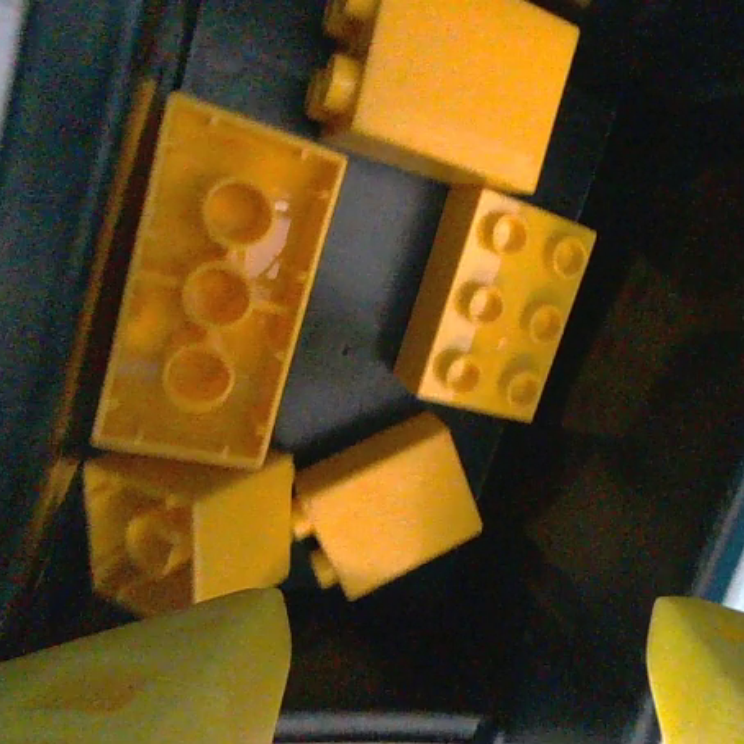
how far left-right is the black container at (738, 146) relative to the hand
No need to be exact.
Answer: The left/right gap between the gripper fingers and the black container at (738, 146) measures 5 cm right.
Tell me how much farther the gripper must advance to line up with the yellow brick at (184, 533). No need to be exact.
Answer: The forward distance from the fingertips along the gripper's axis to the yellow brick at (184, 533) is 3 cm.
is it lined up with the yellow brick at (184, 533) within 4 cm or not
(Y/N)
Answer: N
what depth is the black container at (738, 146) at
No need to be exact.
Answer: Along the camera's viewing axis, the black container at (738, 146) is 12 cm out.
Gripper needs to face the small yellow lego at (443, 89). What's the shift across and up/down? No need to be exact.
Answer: Depth aside, aligning with the small yellow lego at (443, 89) needs a move of 1 cm left and 7 cm up.
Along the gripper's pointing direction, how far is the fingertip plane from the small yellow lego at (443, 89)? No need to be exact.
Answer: Ignoring sideways offset, the small yellow lego at (443, 89) is ahead of the fingertips along the gripper's pointing direction by 7 cm.
